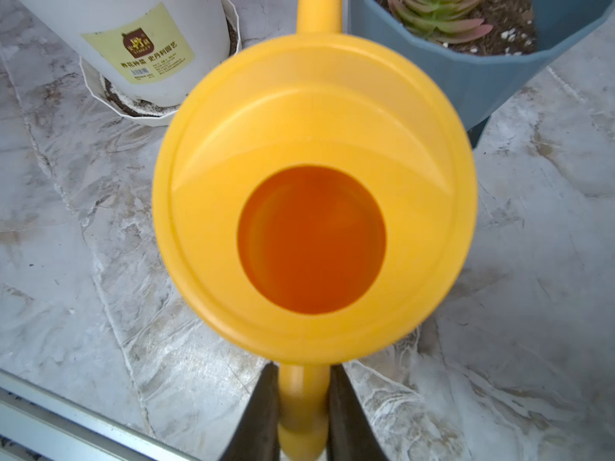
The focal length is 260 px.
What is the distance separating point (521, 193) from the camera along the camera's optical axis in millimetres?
236

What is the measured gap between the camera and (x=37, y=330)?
0.232 meters

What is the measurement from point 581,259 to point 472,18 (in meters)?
0.205

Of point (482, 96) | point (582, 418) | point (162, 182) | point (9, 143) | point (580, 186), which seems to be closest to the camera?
point (162, 182)

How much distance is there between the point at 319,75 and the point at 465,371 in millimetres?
239

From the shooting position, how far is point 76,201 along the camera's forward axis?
9.96 inches

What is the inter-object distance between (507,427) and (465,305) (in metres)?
0.088

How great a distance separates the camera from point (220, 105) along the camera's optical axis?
68 mm

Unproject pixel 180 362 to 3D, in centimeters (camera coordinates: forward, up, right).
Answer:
(22.2, -10.6, -10.9)

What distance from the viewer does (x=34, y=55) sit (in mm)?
289

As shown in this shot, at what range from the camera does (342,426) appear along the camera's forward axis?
5.6cm

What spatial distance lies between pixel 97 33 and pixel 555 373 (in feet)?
1.376

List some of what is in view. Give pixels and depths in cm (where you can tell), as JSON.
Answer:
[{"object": "blue-grey pot", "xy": [472, 75], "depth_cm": 12.8}, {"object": "yellow watering can", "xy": [312, 191]}]

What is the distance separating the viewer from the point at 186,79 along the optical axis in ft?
0.781

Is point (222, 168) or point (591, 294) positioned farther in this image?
point (591, 294)

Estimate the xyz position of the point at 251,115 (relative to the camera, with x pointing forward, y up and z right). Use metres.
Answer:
(0.069, 0.029, -0.015)

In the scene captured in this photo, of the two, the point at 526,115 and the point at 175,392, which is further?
the point at 526,115

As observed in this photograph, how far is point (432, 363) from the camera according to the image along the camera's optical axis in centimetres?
21.3
